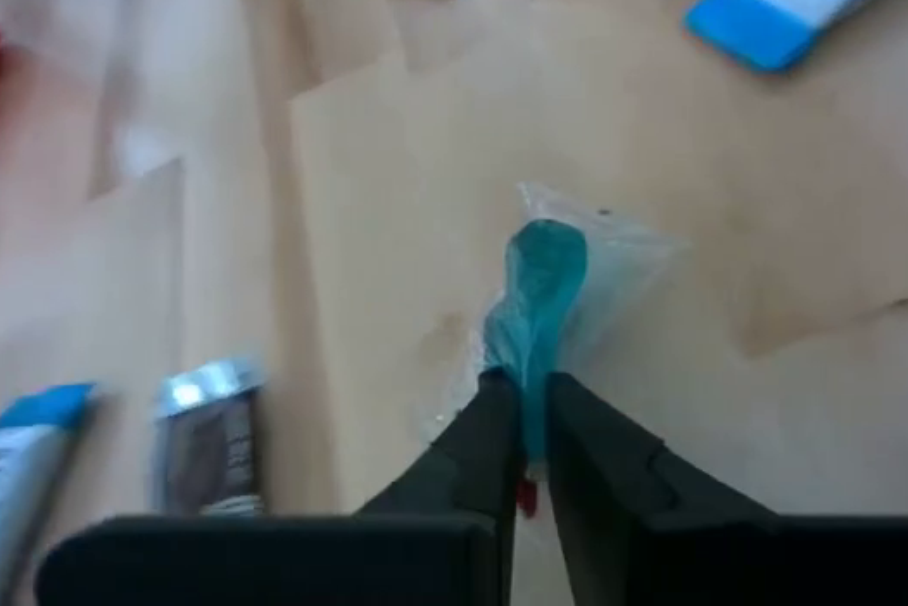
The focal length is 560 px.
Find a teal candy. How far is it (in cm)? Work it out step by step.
Location: (546, 252)
Endpoints: (483, 327), (557, 344)
Apparent size = √((557 - 483)² + (344 - 327)²) = 76 px
Actual size ≈ 1.6 cm
Depth = focal length · actual size / apparent size = 560 · 1.6 / 76 = 11.8 cm
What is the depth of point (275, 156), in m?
0.18
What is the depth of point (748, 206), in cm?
12.2
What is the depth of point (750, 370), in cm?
10.6
